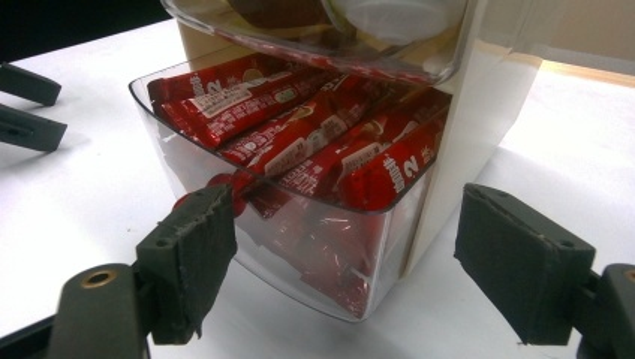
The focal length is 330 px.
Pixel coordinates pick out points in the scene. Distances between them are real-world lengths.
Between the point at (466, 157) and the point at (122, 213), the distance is 186 millimetres.
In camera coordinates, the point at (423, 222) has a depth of 94 millimetres.
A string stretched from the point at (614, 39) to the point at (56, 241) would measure 1735 millimetres.
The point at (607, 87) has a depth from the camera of 298 millimetres.
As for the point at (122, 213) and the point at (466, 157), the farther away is the point at (122, 213).
